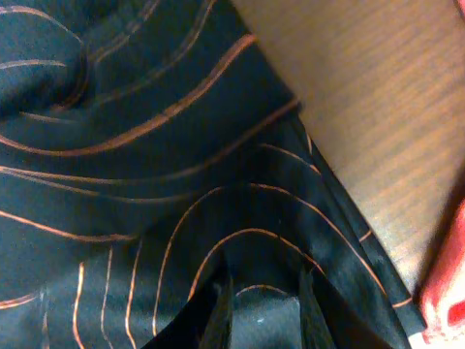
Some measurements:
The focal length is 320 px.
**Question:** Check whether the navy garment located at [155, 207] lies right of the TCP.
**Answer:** No.

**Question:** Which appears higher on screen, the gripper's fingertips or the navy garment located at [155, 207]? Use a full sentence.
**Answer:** The navy garment located at [155, 207] is higher in the photo.

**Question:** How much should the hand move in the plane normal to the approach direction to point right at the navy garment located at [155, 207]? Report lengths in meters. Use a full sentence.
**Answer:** The in-plane displacement from the gripper axis to the navy garment located at [155, 207] amounts to 0.031 m to the left and 0.024 m up.

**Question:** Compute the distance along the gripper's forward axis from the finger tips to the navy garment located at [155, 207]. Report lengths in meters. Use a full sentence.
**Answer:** Along the tool axis, the navy garment located at [155, 207] sits beyond the tool tip by 0.006 m.

